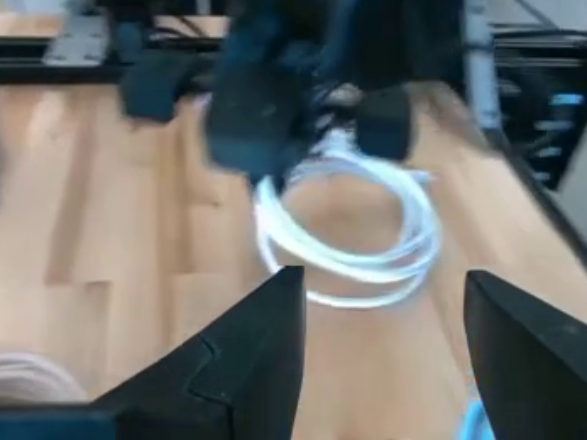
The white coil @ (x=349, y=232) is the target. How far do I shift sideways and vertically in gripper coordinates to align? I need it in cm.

The sideways and vertical offset from the gripper's axis to the white coil @ (x=349, y=232) is 0.1 centimeters to the left and 12.3 centimeters down.

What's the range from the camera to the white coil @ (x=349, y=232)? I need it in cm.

The z-distance from the camera to the white coil @ (x=349, y=232) is 44.3 centimeters.

